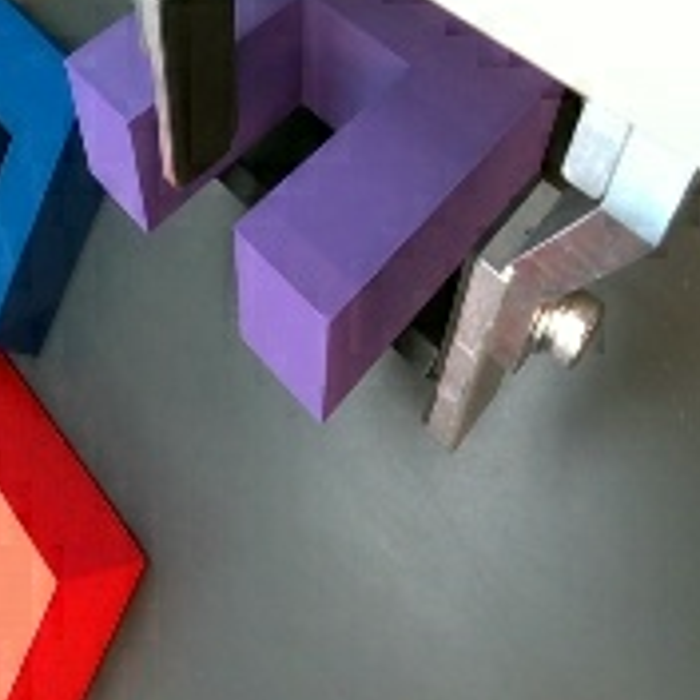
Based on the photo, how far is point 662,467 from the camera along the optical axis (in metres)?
0.194

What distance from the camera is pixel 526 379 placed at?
209 mm

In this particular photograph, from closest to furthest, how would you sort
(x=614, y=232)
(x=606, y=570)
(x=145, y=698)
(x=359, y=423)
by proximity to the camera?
(x=614, y=232) < (x=606, y=570) < (x=359, y=423) < (x=145, y=698)

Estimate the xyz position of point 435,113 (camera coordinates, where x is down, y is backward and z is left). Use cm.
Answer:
(-4.6, -16.7, -2.2)

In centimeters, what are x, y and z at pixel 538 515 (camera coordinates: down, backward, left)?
(4.0, -20.5, -6.0)

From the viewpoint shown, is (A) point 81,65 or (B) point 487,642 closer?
(A) point 81,65

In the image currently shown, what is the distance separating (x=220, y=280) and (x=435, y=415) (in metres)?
0.141

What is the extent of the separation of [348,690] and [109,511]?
0.383 feet

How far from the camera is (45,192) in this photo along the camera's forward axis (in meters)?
0.254

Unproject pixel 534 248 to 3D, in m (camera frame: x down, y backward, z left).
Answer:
(-0.012, -0.106, -0.030)

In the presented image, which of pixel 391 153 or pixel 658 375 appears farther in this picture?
pixel 658 375

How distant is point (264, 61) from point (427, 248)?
70 millimetres

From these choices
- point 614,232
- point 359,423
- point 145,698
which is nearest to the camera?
point 614,232

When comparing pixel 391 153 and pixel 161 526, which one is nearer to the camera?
pixel 391 153

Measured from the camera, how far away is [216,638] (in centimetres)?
24.1

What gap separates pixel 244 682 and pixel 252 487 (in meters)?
0.057

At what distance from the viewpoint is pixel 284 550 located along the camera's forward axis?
0.234m

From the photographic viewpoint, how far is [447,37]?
0.184m

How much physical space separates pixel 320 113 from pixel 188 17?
6.5 cm

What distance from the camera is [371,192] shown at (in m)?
0.152

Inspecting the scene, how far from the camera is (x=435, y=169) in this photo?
15.8 centimetres

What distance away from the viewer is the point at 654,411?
0.643 ft

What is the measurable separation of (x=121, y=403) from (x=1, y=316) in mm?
61
